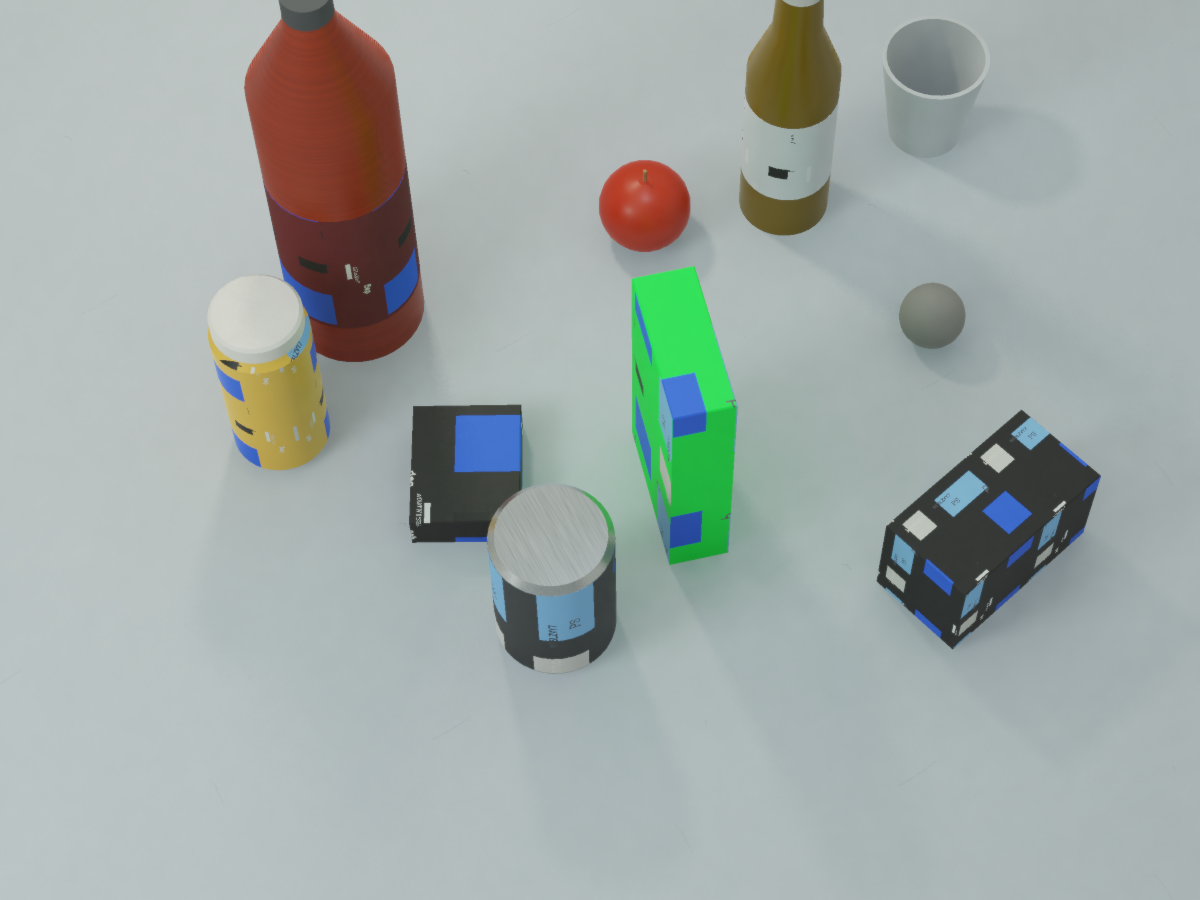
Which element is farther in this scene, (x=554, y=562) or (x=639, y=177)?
(x=639, y=177)

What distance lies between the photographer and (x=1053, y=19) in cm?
177.9

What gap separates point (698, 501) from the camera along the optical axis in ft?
4.91

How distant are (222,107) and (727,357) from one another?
0.40 m

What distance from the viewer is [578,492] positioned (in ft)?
4.79

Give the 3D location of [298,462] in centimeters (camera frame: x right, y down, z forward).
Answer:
(-19.1, 0.8, 158.8)

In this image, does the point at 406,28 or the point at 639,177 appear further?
the point at 406,28

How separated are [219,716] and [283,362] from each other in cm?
21.7

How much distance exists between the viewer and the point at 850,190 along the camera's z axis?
1705mm

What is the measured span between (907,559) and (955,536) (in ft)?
0.11

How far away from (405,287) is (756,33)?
35.0 centimetres

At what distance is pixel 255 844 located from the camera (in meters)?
1.47

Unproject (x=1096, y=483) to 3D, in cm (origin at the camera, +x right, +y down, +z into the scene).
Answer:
(29.8, 2.0, 151.0)

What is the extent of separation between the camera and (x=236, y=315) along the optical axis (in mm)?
1490

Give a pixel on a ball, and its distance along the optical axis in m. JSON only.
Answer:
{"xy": [932, 315], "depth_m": 1.605}

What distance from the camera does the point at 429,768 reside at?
1491 mm

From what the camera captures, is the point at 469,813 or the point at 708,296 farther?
the point at 708,296

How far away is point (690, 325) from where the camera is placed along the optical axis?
4.730 ft
